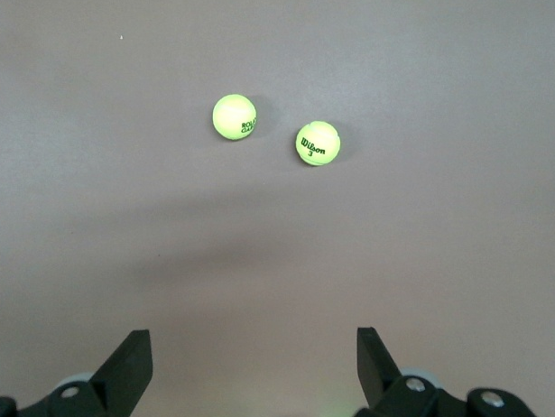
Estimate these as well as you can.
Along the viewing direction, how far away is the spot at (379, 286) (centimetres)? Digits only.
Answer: 63.4
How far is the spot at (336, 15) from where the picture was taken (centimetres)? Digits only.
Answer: 54.4
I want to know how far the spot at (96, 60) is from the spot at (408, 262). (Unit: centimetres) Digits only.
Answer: 62.7
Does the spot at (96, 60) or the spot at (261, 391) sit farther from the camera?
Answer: spot at (261, 391)
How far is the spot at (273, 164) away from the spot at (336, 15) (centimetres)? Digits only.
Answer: 25.3
